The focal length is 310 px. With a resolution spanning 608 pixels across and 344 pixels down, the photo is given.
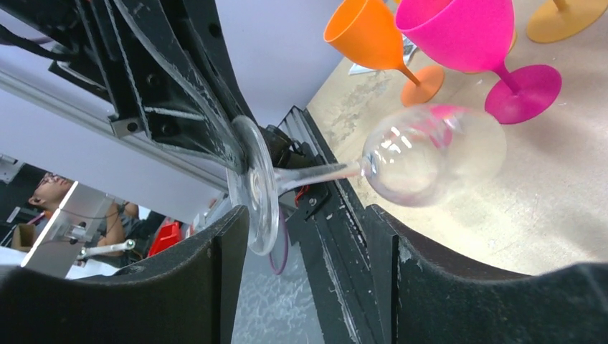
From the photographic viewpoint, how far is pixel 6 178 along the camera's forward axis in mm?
991

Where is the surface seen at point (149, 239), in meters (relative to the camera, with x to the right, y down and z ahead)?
(-0.886, 0.342, 1.709)

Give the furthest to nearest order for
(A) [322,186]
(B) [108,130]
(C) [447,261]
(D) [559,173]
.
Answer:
(B) [108,130]
(A) [322,186]
(D) [559,173]
(C) [447,261]

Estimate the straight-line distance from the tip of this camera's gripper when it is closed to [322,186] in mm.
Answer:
402

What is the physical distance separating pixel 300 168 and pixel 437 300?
20.58 inches

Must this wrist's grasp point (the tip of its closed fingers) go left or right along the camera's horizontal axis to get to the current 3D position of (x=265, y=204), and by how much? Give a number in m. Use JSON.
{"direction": "left", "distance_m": 0.019}

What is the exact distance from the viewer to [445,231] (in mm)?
341

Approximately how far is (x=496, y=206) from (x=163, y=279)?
327 mm

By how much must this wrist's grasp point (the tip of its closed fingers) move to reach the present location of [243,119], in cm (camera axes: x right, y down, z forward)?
(-3.1, -4.4, 0.5)

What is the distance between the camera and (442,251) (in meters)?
0.09

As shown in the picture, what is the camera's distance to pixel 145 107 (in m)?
0.18

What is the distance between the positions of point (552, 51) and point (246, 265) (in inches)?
23.66

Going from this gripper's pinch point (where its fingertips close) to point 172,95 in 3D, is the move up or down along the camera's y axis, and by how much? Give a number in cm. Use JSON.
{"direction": "up", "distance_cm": 6.3}

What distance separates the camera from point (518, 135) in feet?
1.05

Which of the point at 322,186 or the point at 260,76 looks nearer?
the point at 322,186

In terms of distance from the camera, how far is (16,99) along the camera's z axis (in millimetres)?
735

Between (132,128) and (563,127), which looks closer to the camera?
(132,128)

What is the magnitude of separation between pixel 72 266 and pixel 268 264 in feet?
3.17

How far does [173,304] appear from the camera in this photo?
0.07m

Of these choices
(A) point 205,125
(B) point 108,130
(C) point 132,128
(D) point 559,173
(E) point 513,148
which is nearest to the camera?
(A) point 205,125

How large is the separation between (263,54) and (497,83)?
54.2 cm

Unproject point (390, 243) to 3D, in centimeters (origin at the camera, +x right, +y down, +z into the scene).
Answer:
(2.6, 2.1, 9.9)

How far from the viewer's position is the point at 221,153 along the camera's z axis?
164mm

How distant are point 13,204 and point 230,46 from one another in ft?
3.00

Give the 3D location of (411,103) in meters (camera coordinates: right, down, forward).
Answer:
(0.155, -0.113, 0.476)

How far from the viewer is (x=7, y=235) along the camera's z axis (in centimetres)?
268.6

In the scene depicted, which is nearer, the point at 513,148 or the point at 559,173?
the point at 559,173
